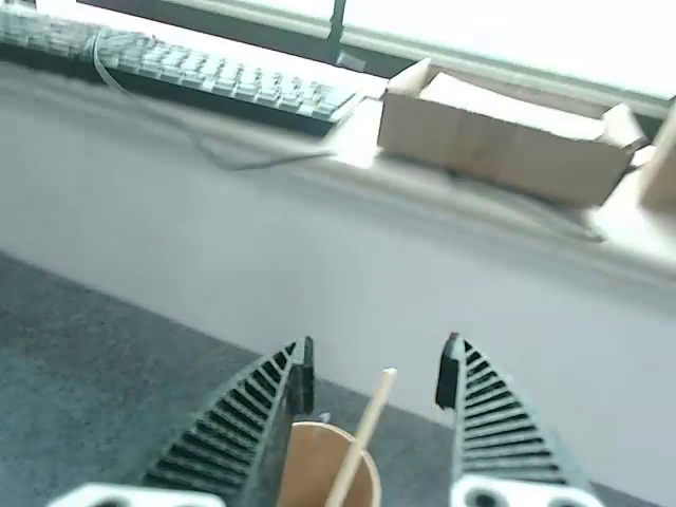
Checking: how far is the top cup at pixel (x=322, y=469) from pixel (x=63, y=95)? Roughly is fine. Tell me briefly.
About 420 mm, straight-line.

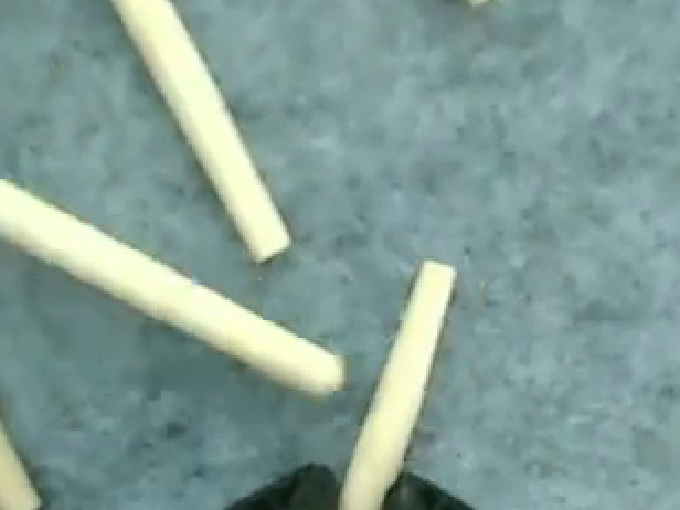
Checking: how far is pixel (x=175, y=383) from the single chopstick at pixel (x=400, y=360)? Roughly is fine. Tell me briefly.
About 30 mm, straight-line.

